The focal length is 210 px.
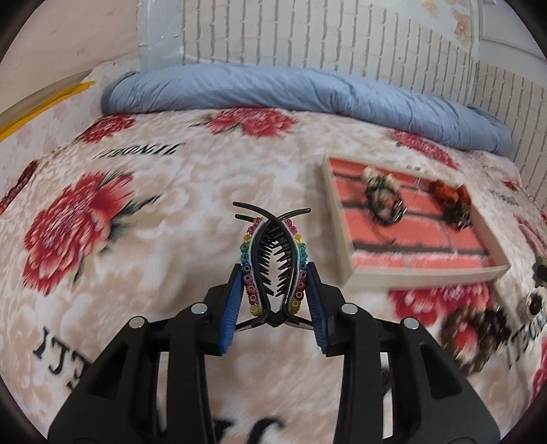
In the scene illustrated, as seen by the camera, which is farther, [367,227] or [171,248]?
[367,227]

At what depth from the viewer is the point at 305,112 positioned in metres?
0.65

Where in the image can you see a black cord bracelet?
(383, 198)

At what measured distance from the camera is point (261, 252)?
4.75 inches

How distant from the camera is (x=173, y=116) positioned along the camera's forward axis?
586 millimetres

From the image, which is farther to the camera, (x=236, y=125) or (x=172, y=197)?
(x=236, y=125)

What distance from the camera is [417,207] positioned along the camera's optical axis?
11.88 inches

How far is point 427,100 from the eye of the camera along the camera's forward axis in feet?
2.13

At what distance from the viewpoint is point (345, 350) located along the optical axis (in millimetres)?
62

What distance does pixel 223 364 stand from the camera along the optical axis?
13.4cm

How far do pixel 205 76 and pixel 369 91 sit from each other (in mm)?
602

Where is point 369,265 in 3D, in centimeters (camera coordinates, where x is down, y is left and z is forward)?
(5.2, -10.5, 21.1)

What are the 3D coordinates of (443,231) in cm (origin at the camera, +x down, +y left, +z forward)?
(2.2, -28.0, 26.3)

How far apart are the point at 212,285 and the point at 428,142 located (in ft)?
2.84

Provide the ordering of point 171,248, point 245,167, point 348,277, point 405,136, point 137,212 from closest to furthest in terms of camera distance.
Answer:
point 348,277
point 171,248
point 137,212
point 245,167
point 405,136

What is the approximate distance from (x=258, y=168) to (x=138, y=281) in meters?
0.25

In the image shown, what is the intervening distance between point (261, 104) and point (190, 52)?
674 millimetres

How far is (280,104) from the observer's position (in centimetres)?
63.9
